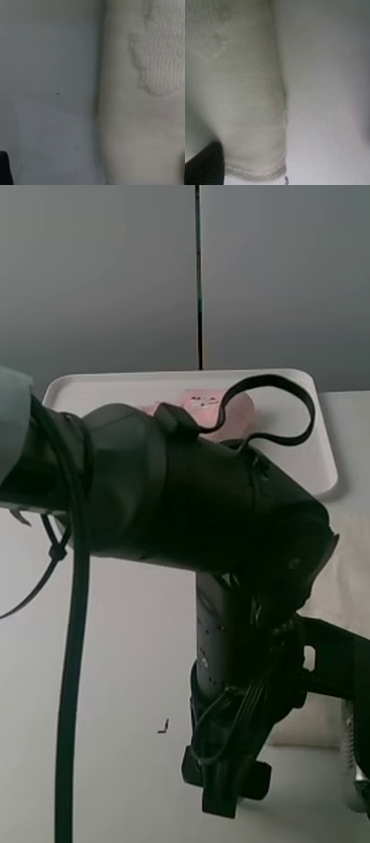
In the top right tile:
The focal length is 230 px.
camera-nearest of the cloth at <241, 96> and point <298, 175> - the cloth at <241, 96>
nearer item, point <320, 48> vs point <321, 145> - point <320, 48>
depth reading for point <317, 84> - 11.0 cm
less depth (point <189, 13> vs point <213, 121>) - point <189, 13>
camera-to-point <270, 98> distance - 11.1 cm
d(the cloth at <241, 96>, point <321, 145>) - 5.0 cm
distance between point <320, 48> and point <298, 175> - 7.2 cm
